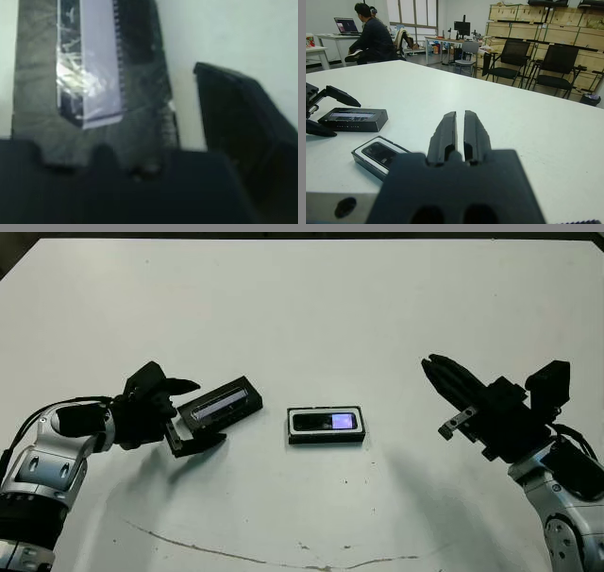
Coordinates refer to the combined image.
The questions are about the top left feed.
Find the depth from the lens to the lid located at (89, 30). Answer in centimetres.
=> ~10.4 cm.
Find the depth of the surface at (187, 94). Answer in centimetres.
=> ~13.1 cm.
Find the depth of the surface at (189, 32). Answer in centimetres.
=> ~14.1 cm.
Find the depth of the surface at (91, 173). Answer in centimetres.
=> ~5.0 cm.
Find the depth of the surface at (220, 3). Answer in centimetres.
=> ~14.7 cm.
